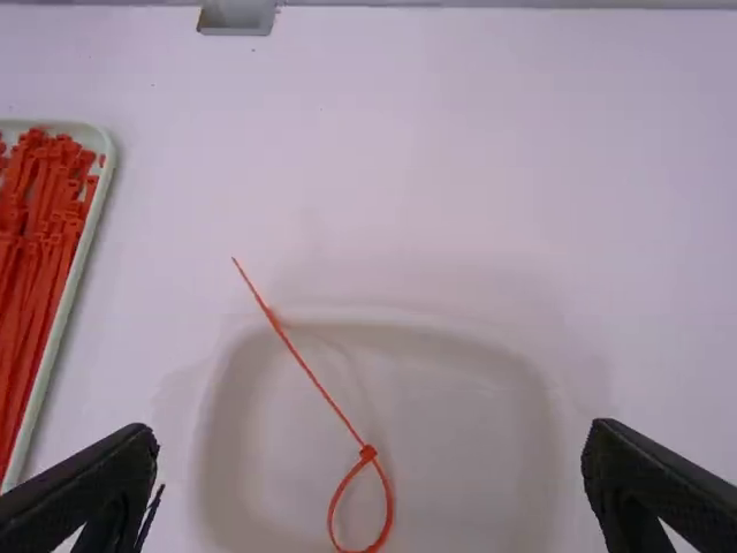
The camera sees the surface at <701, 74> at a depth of 0.314 m.
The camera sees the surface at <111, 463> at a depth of 0.080 m.
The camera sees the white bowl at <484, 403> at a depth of 0.258 m.
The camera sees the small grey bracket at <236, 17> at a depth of 0.374 m.
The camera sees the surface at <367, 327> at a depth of 0.253 m.
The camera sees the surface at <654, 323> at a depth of 0.267 m.
